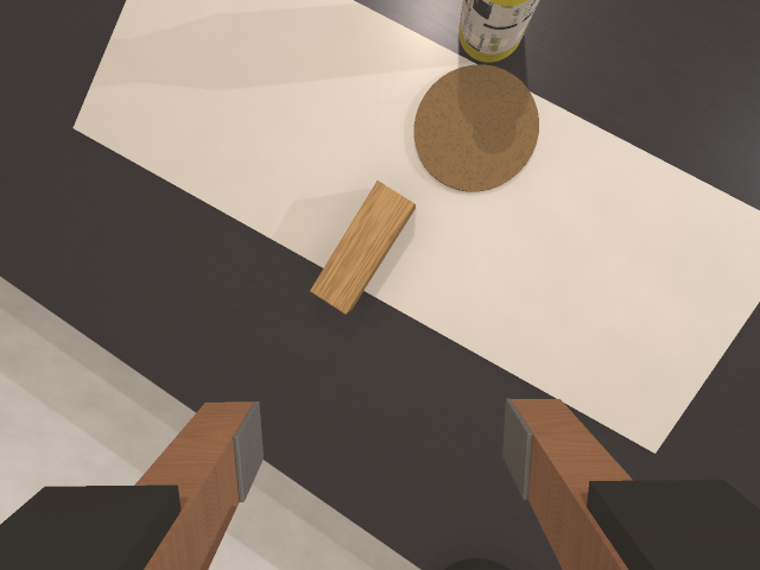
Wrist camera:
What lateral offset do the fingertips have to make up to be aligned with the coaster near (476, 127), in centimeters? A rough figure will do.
8 right
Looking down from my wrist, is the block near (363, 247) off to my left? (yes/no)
Yes.
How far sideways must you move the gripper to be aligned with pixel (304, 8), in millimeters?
65 left
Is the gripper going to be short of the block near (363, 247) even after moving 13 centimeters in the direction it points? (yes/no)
Yes.
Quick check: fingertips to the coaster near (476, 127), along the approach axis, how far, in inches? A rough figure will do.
10
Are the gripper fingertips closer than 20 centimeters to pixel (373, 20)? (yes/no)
No.
